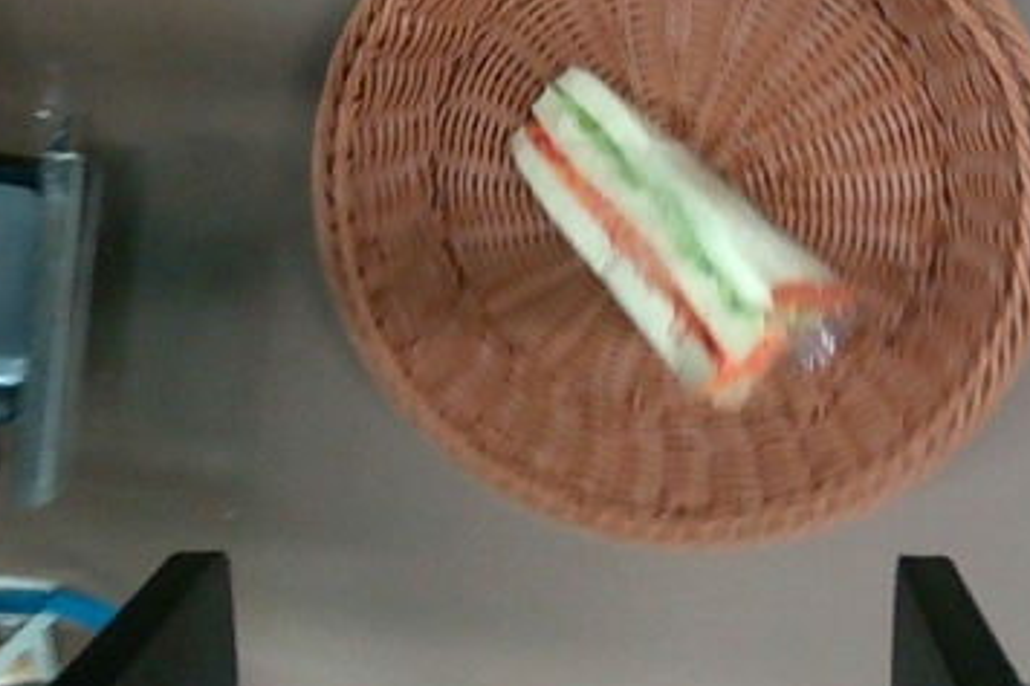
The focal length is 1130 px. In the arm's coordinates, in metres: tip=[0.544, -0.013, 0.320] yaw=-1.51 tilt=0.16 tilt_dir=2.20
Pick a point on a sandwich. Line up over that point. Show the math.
Sandwich: pixel (669, 241)
Where the gripper would land: (722, 150)
Gap right in the picture ≈ -0.013 m
Gap up in the picture ≈ -0.017 m
Picture right, in the arm's axes = (cos(yaw), sin(yaw)) = (cos(-1.51), sin(-1.51)) = (0.061, -0.998)
Picture up, in the arm's axes = (-sin(yaw), cos(yaw)) = (0.998, 0.061)
Move = gap right × picture right + gap up × picture up = -0.013 × (0.061, -0.998) + (-0.017) × (0.998, 0.061) = (-0.018, 0.012) m
Goal = tip + move = (0.544, -0.013) + (-0.018, 0.012) = (0.526, -0.001) m
Distance to move = √((-0.018)² + 0.012²) = 0.022 m
Lined up already (within 0.02 m)? 0.022 ≥ 0.02, so no
